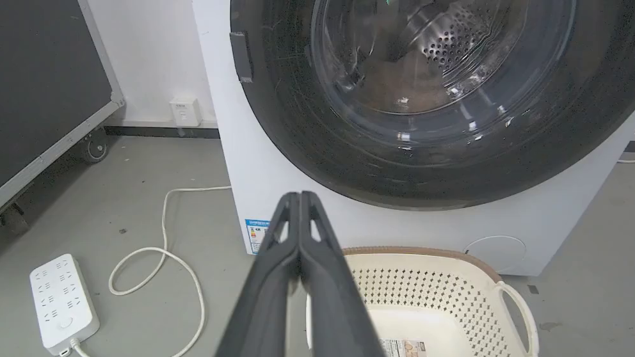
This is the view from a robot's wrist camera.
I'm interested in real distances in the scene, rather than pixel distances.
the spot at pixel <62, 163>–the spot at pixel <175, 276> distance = 0.79 m
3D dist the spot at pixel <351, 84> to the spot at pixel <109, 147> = 1.12 m
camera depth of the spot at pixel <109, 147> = 1.18 m
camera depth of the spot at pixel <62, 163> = 1.10 m
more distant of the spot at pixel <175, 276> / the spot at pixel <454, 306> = the spot at pixel <175, 276>
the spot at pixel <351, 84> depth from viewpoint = 0.48 m
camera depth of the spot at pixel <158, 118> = 1.19 m
